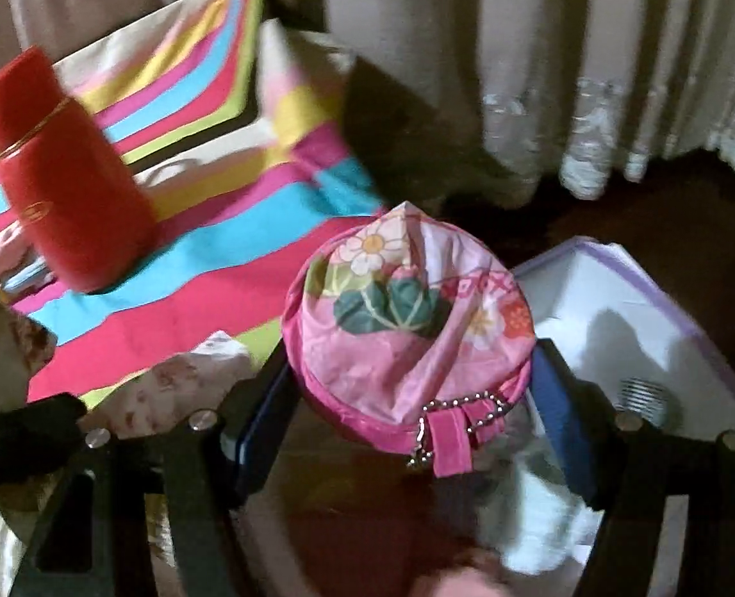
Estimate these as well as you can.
Estimate how far from the lens the round pink pouch @ x=408, y=325 is.
A. 46 mm
B. 22 mm
C. 10 mm
D. 96 mm
D
If I drew a straight line from the box @ x=635, y=325 to the round pink pouch @ x=408, y=325, how long would it be?
A. 251 mm
B. 534 mm
A
camera to the box @ x=635, y=325 distance pls
A. 481 mm
B. 255 mm
B
Okay, how far behind the surface at x=304, y=314 does the surface at x=370, y=538 sit?
A. 77 mm
B. 404 mm
C. 134 mm
D. 232 mm
C
From where the camera stands, is the surface at x=584, y=542 or the surface at x=422, y=253 closer?
A. the surface at x=584, y=542
B. the surface at x=422, y=253
B
